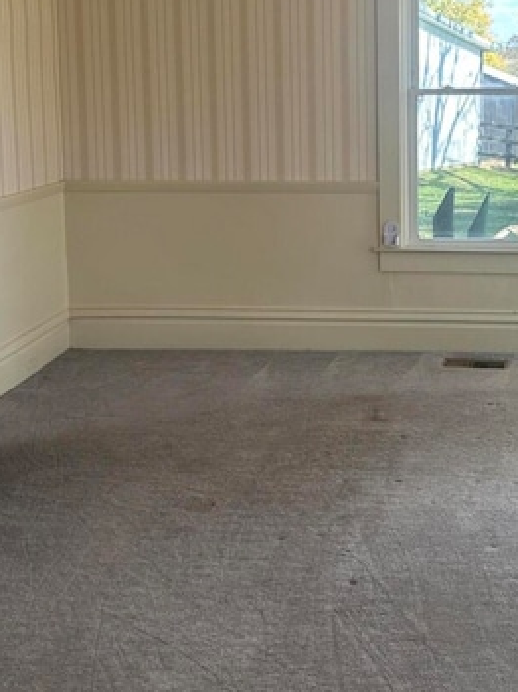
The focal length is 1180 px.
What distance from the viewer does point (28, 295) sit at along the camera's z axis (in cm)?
604

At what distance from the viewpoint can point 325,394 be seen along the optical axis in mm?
5463

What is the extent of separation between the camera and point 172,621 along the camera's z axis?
338 cm

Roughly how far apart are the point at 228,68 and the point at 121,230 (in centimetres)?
105

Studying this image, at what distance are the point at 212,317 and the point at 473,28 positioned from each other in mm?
2055

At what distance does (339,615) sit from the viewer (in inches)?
132

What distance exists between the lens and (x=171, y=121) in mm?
6227

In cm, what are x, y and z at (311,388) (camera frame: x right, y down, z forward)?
(25, 19, 557)

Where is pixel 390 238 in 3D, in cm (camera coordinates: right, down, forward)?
(68, -56, 607)

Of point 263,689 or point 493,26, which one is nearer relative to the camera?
point 263,689

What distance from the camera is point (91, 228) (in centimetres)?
643

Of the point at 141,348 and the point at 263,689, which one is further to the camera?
the point at 141,348

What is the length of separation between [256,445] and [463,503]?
101 cm

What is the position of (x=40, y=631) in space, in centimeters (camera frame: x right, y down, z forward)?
(-58, 77, 340)

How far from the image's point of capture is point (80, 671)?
10.4ft

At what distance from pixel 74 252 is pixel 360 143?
1.66 meters

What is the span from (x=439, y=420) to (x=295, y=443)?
657mm

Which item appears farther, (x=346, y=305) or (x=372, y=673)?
(x=346, y=305)

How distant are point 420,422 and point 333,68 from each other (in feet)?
6.63

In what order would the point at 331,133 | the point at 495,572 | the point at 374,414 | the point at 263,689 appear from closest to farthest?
the point at 263,689 → the point at 495,572 → the point at 374,414 → the point at 331,133

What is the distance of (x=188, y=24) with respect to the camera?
19.9ft

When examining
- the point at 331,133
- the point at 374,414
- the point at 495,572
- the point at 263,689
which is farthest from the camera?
the point at 331,133

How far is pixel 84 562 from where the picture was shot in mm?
3816
